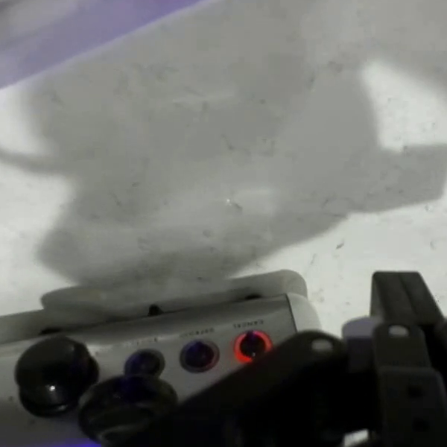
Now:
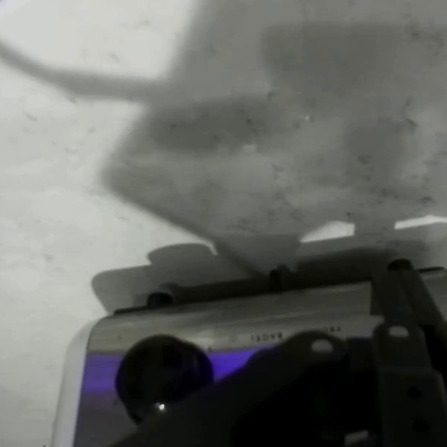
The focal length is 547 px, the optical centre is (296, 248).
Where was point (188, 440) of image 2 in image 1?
on the gripper
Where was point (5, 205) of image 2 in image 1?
out of view
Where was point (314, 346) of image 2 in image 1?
on the gripper
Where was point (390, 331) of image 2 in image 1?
on the gripper
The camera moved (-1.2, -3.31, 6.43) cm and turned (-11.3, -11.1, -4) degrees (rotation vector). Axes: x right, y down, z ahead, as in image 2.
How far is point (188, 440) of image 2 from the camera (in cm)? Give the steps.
Match in image 1: it moves with the camera, so can't triangulate
Depth ≈ 9.1 cm
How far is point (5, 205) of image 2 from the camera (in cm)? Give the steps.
Match in image 1: out of view, so can't triangulate
Depth ≈ 18.3 cm
